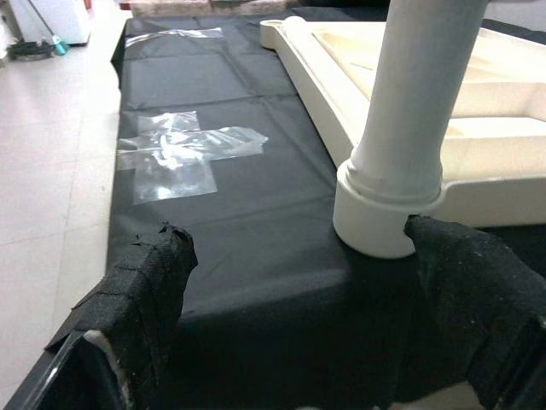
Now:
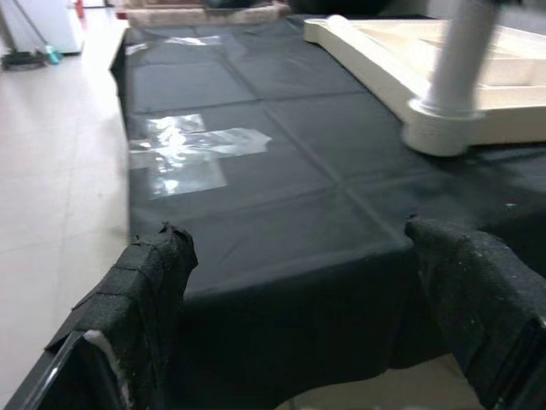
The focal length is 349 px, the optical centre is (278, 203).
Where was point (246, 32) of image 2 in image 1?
[249, 23]
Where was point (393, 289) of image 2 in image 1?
[394, 312]
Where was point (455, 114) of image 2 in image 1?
moved
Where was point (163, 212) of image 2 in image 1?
[147, 218]
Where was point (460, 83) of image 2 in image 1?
moved
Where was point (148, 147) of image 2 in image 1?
[138, 146]
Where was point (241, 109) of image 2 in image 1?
[238, 107]
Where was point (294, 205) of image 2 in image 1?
[289, 214]
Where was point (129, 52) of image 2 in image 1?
[128, 44]
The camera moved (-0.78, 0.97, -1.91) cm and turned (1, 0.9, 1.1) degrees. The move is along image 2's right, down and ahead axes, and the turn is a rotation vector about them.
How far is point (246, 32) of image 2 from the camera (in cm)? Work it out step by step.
In image 1: (249, 23)
Lens distortion: small
Without the rotation = (249, 23) rotated by (-1, -0.9, -1.1) degrees = (240, 31)
Disparity in x = 240 − 246 = -6 px, too small to triangulate
Estimated depth ≈ 74.2 cm
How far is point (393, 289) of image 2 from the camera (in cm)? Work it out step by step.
In image 1: (394, 312)
Lens distortion: small
Without the rotation = (394, 312) rotated by (-1, -0.9, -1.1) degrees = (391, 316)
Disparity in y = 316 − 289 = 27 px
Pixels from centre = 316 − 203 = 113 px
Depth = (focal length × move down − pixels from centre × move ahead) / disparity = (349 × 0.97 − 113 × (-1.91)) / 27 = (338.53 − (-215.83)) / 27 = 554.36 / 27 = 20.5 cm
